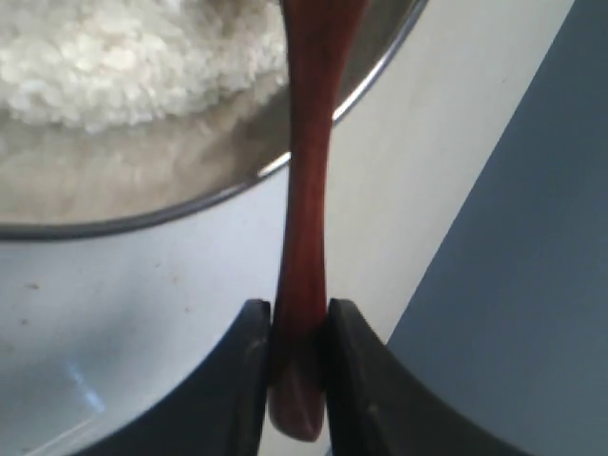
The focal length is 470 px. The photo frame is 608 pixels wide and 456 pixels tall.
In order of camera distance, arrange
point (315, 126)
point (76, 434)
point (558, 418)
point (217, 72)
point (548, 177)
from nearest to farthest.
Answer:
point (315, 126) → point (217, 72) → point (76, 434) → point (548, 177) → point (558, 418)

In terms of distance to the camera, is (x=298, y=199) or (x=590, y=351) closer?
(x=298, y=199)

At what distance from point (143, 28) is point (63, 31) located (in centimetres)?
1.5

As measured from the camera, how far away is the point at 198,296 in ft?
0.750

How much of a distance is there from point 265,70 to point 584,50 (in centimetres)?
32.8

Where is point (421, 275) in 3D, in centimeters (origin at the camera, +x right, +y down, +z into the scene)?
(12.0, 6.8, 47.5)

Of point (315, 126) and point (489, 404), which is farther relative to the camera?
point (489, 404)

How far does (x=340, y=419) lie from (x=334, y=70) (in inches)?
2.63

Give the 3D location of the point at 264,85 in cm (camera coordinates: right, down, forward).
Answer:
(-1.0, -3.2, 12.3)

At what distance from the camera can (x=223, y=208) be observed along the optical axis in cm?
20.5

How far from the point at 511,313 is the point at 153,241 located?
0.363m

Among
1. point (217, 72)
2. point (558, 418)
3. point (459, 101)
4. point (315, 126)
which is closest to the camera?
point (315, 126)

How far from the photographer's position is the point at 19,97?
0.297 feet

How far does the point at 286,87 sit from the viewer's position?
0.408 ft

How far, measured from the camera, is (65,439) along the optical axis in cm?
21.9

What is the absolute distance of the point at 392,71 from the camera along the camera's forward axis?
23.8 cm

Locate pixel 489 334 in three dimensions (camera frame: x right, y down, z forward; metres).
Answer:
(0.180, 0.122, 0.454)

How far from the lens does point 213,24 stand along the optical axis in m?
0.106

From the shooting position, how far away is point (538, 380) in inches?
17.07

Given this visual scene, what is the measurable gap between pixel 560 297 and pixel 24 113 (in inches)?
16.75

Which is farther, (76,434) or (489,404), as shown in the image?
(489,404)

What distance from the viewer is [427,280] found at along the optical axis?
1.588ft

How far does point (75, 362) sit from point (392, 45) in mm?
175
